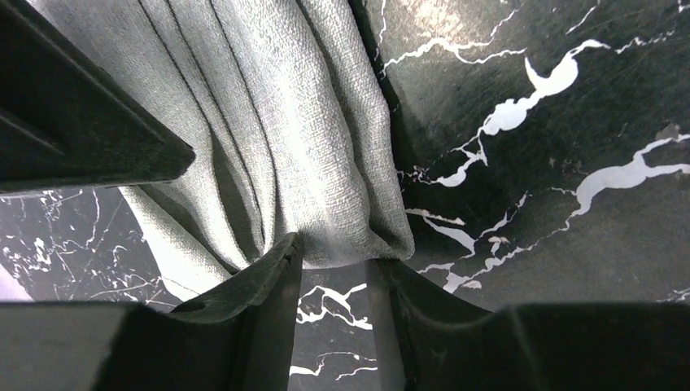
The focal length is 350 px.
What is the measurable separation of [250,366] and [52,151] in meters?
0.082

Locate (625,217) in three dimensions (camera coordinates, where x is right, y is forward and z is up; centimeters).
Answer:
(8.4, 10.2, -0.5)

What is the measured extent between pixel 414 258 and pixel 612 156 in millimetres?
75

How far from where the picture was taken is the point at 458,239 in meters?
0.131

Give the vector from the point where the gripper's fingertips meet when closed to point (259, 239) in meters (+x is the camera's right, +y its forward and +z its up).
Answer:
(-0.035, 0.016, -0.002)

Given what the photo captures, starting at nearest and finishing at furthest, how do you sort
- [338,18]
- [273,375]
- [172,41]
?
[273,375] → [338,18] → [172,41]

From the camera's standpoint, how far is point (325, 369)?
212mm

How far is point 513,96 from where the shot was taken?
10.2 cm

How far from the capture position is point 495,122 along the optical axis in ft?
0.352

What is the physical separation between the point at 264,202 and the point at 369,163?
0.172 ft

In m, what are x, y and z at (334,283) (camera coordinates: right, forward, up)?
(-0.002, 0.174, -0.042)

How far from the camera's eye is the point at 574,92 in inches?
3.72

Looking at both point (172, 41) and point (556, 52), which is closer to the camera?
point (556, 52)

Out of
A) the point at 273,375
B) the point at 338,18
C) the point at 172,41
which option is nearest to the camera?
the point at 273,375

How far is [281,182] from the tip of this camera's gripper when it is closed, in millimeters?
33

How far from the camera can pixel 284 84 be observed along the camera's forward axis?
0.122m

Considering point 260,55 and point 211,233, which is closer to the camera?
point 260,55

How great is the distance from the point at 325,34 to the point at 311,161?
4.3 cm

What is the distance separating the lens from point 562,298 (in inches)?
4.80

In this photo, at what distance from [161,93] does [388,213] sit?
0.112 meters

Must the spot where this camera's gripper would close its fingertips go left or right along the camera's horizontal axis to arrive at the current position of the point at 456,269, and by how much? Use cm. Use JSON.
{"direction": "right", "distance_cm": 4.8}

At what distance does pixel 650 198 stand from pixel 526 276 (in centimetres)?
4.4

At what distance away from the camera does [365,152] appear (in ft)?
0.418

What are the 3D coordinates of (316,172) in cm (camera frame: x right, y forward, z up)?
(-0.8, 12.9, 1.0)

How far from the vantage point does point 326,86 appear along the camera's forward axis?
11.9cm

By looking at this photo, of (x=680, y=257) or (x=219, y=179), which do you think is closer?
(x=680, y=257)

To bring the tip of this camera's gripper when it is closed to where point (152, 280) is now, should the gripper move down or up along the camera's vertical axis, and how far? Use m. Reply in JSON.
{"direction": "down", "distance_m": 0.046}
